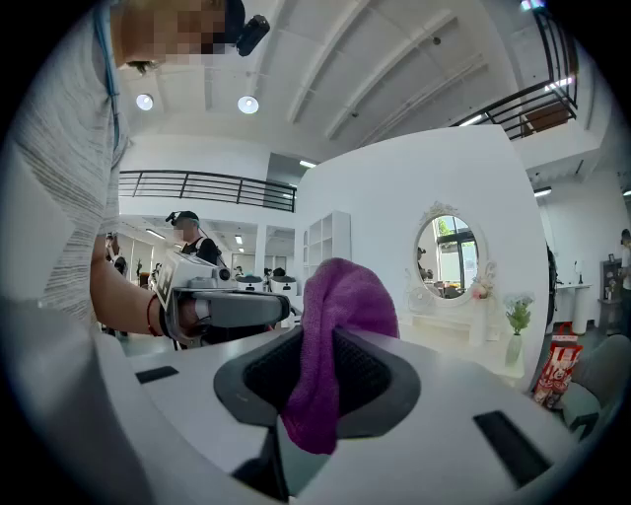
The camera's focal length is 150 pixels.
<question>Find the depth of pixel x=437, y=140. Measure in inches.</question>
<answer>32.2 in</answer>
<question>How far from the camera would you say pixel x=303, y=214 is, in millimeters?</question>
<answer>3353 mm</answer>
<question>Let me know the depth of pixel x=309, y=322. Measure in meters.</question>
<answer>0.102 m</answer>
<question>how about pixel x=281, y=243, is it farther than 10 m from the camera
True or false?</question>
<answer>False</answer>
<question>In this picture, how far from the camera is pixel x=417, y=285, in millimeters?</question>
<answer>976 mm</answer>
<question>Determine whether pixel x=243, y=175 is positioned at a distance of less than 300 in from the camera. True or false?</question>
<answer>True</answer>
